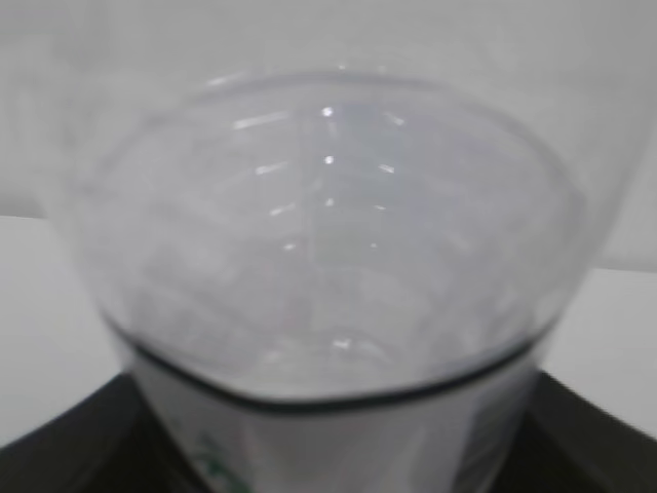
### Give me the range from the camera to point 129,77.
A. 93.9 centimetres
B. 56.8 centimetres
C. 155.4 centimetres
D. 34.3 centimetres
D

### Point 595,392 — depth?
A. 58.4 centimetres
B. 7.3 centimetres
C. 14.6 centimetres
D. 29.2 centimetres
D

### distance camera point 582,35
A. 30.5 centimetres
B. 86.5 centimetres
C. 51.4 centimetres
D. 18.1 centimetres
A

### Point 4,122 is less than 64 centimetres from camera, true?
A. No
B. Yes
B

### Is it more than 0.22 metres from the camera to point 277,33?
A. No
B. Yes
B

